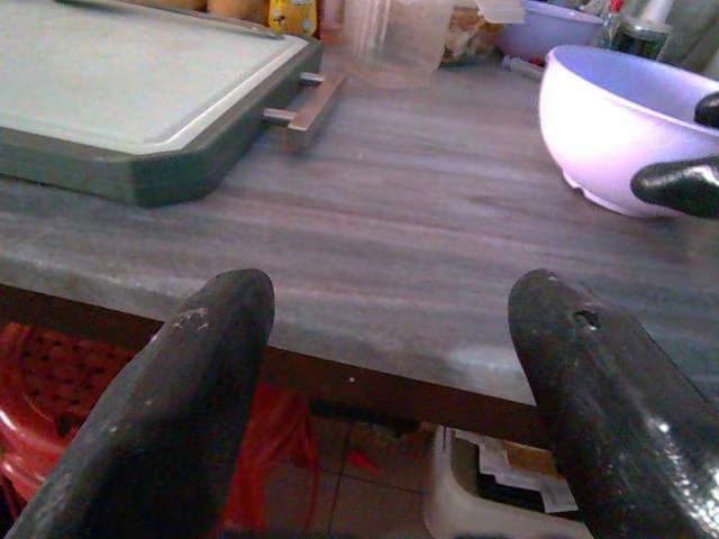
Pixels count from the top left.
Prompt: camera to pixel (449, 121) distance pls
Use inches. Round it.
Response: 13 inches.

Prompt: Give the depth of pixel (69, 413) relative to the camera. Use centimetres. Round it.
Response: 40 centimetres.

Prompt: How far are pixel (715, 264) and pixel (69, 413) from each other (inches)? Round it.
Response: 19 inches.

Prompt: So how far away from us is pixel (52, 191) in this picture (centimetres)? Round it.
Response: 19 centimetres.

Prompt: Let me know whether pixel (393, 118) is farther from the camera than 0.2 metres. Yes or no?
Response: Yes.

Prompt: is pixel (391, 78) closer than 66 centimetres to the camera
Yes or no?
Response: Yes.

